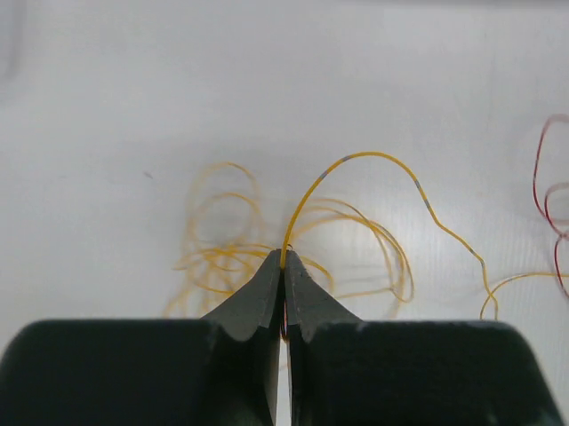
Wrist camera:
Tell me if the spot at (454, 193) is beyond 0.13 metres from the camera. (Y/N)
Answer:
Y
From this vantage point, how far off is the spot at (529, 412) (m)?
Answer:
about 0.027 metres
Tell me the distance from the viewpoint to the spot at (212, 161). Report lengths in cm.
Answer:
about 32.9 centimetres
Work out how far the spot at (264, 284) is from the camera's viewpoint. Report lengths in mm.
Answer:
about 104 millimetres
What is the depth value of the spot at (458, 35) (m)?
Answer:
about 0.297 metres
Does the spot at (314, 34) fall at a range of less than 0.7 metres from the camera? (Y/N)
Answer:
Y
